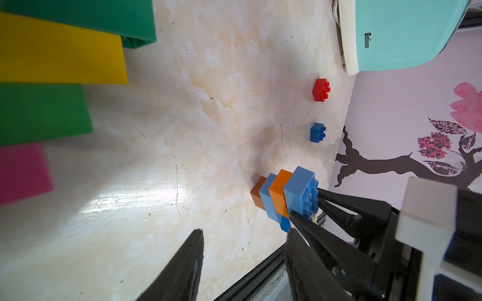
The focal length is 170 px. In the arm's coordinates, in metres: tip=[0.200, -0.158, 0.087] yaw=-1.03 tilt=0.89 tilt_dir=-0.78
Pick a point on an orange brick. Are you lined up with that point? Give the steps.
Orange brick: pixel (277, 192)
Spot straight below the gripper: (175, 192)
Gap right in the image ≈ 0.088 m
Gap up in the image ≈ -0.021 m
Image right, in the arm's axes = (cos(yaw), sin(yaw)) = (cos(-1.03), sin(-1.03)) = (0.515, -0.857)
Image up, in the arm's axes = (-sin(yaw), cos(yaw)) = (0.857, 0.515)
Move = gap right × image right + gap up × image up = 0.088 × (0.515, -0.857) + (-0.021) × (0.857, 0.515) = (0.027, -0.086) m
Goal = tip + move = (0.200, -0.158) + (0.027, -0.086) = (0.227, -0.244) m
Length of the move = √(0.027² + (-0.086)²) = 0.090 m
Lined up (within 0.02 m)? 0.090 ≥ 0.02, so no
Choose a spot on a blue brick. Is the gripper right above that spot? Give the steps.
Blue brick: pixel (300, 189)
Spot straight below the gripper: (175, 192)
Gap right in the image ≈ 0.088 m
Gap up in the image ≈ -0.009 m
Image right, in the arm's axes = (cos(yaw), sin(yaw)) = (cos(-1.03), sin(-1.03)) = (0.515, -0.857)
Image up, in the arm's axes = (-sin(yaw), cos(yaw)) = (0.857, 0.515)
Move = gap right × image right + gap up × image up = 0.088 × (0.515, -0.857) + (-0.009) × (0.857, 0.515) = (0.038, -0.080) m
Goal = tip + move = (0.200, -0.158) + (0.038, -0.080) = (0.238, -0.238) m
Length of the move = √(0.038² + (-0.080)²) = 0.089 m
Lined up (within 0.02 m)? 0.089 ≥ 0.02, so no
